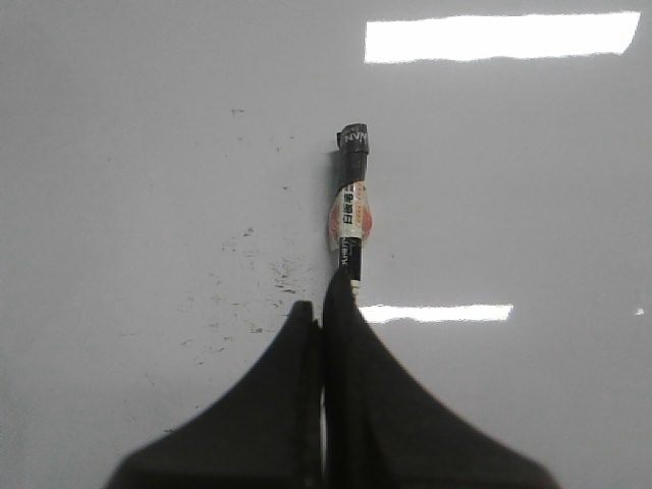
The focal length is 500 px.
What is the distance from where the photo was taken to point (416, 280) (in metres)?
0.344

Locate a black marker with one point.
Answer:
(351, 219)

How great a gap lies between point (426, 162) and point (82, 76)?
0.262 m

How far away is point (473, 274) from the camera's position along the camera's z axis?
0.346m

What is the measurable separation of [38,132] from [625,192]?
0.424m

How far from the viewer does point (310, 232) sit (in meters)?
0.349

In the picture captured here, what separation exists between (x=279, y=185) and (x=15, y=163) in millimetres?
186

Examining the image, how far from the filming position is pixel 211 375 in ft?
1.063

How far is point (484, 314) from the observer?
13.36 inches

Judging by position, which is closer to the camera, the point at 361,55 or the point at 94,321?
the point at 94,321

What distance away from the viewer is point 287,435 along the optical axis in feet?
0.211

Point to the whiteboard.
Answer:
(530, 183)

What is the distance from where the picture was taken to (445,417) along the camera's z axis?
0.072m

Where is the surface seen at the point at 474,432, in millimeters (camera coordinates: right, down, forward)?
(20, 28, 68)

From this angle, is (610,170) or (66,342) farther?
(610,170)

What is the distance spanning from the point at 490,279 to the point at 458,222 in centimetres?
4.5

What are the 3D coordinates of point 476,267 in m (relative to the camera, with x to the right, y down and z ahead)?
(0.103, 0.032, 0.347)

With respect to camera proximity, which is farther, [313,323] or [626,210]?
[626,210]

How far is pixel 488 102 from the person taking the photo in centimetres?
37.7
